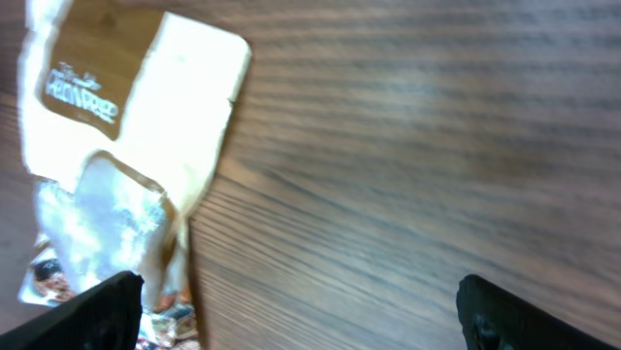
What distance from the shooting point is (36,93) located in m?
0.17

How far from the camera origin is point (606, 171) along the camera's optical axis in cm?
10.4

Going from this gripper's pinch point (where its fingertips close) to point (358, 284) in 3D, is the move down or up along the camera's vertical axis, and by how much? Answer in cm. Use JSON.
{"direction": "down", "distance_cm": 2.1}

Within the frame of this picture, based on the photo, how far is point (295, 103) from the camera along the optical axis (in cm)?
14.3

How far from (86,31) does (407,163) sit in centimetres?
17.1

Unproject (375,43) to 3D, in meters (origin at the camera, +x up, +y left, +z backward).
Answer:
(0.050, -0.026, -0.122)

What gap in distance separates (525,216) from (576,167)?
0.077 feet

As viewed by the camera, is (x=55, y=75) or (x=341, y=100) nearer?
(x=341, y=100)

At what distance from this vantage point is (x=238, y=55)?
0.14 metres

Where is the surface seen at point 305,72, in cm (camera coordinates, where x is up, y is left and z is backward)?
(4.4, 0.1, -13.7)

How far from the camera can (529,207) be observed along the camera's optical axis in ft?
0.38

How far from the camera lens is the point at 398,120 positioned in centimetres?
12.7

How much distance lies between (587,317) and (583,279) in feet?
0.05

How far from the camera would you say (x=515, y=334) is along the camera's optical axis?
70 mm

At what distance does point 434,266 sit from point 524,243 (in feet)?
0.12

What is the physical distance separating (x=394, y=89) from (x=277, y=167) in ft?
0.22

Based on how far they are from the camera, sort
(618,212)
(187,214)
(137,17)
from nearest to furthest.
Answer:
(618,212)
(137,17)
(187,214)

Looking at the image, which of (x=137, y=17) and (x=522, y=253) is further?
(x=137, y=17)

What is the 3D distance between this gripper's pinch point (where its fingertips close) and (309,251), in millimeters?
70

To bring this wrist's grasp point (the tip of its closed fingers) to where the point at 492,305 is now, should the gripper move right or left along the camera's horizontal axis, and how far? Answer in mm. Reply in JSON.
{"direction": "right", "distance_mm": 46}

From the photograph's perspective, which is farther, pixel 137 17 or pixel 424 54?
pixel 137 17

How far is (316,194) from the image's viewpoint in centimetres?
15.2

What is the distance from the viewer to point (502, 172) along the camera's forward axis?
117mm

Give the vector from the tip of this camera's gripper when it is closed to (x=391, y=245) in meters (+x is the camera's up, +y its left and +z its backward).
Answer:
(0.002, -0.039, -0.050)

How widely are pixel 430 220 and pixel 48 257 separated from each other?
0.870ft

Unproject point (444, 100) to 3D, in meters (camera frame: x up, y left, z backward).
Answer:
(0.027, -0.051, -0.118)

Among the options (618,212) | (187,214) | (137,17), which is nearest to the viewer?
(618,212)
